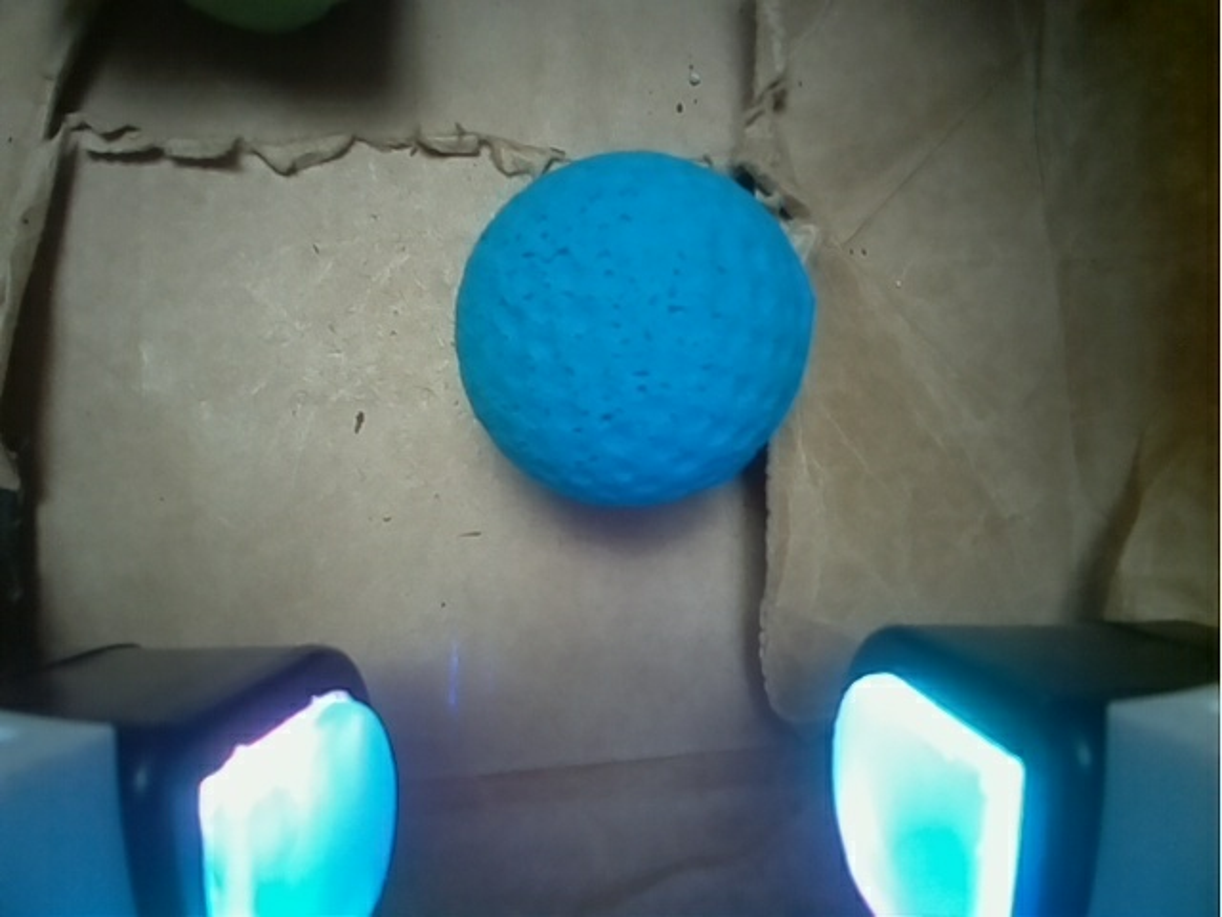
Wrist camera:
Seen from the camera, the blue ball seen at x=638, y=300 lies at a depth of 2 inches.
